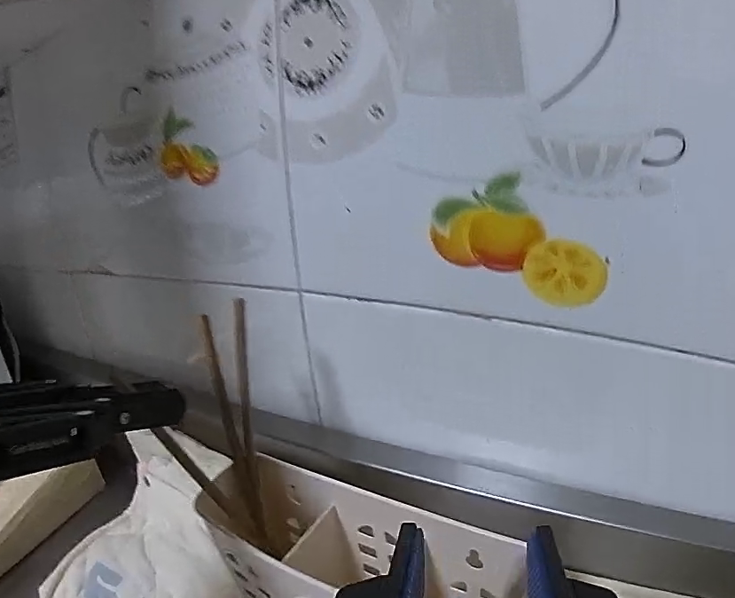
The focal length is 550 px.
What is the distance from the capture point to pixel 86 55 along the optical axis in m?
0.408

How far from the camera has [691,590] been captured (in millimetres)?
265

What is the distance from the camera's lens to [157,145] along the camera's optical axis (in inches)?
15.68

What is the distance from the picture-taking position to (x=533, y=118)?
0.256m

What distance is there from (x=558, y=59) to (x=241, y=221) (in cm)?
23.5

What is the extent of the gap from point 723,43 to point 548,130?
99 millimetres

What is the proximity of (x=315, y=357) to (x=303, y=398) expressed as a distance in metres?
0.044

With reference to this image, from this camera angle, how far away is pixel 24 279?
2.021ft

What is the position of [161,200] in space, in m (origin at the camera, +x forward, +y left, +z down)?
(0.418, 0.167, -0.084)

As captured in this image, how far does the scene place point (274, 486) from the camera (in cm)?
33.7

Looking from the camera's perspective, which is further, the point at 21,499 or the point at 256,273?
the point at 21,499

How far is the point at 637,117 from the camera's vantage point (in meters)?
0.227

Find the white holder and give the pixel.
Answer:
[338, 574]

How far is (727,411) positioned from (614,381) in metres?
0.068

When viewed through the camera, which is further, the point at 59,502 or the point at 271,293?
the point at 59,502

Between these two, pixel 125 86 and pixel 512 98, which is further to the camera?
pixel 125 86

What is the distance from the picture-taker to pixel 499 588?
25.8 centimetres

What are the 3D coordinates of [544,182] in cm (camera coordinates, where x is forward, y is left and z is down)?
(26.4, -8.7, -6.2)
